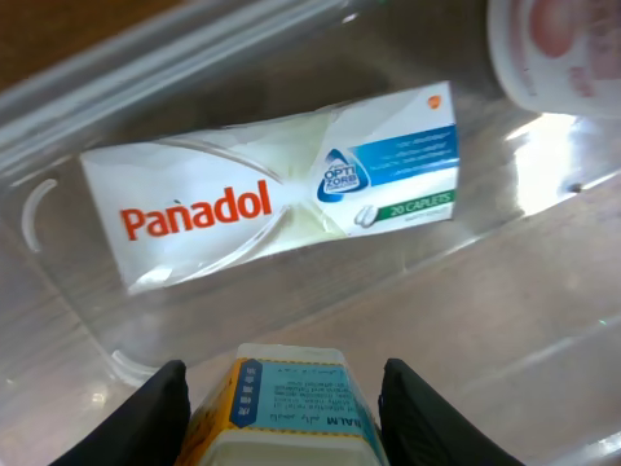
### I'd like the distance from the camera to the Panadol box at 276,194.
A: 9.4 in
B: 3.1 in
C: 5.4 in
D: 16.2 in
C: 5.4 in

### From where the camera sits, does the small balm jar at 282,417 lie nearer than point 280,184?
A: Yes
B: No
A: Yes

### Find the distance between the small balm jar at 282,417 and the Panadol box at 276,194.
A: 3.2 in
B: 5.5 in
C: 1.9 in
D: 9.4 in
A: 3.2 in

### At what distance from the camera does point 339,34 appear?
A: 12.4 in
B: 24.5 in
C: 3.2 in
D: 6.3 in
D: 6.3 in

